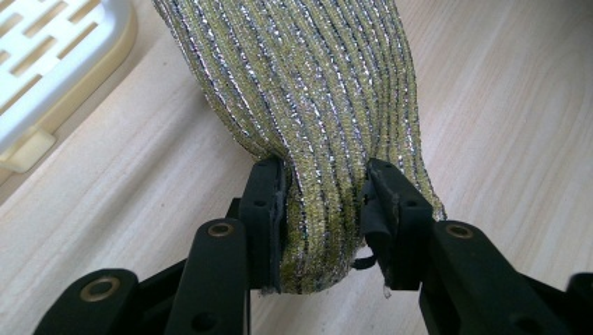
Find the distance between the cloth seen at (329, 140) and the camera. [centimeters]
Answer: Roughly 9 cm.
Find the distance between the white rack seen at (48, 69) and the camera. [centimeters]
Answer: Roughly 12 cm.
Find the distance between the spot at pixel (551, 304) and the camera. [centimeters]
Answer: Roughly 6 cm.
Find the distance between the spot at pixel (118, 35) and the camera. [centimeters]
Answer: Roughly 13 cm.
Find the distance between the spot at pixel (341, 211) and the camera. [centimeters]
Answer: Roughly 9 cm.
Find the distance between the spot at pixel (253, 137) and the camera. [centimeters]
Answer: Roughly 9 cm.
